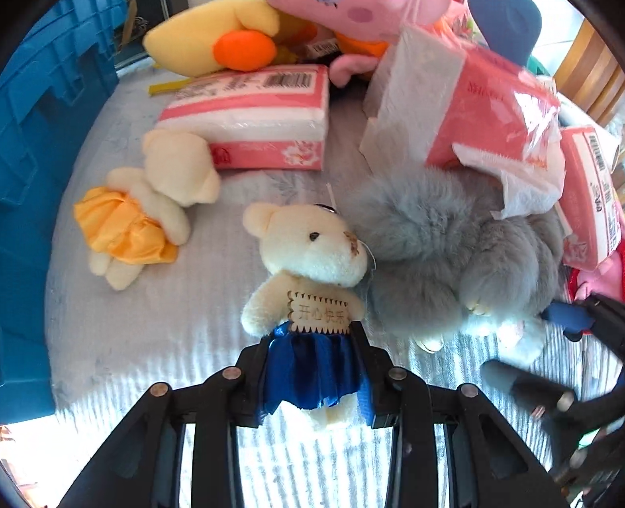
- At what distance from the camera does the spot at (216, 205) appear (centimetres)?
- 21 cm
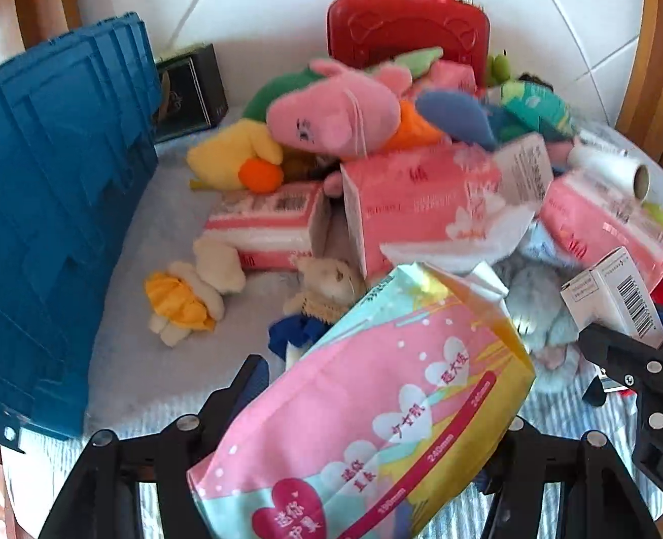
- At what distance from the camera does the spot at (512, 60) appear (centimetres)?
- 55 cm
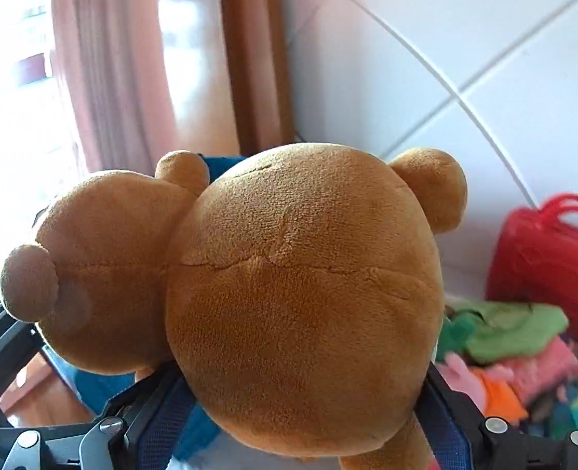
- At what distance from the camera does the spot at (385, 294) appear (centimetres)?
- 8 cm
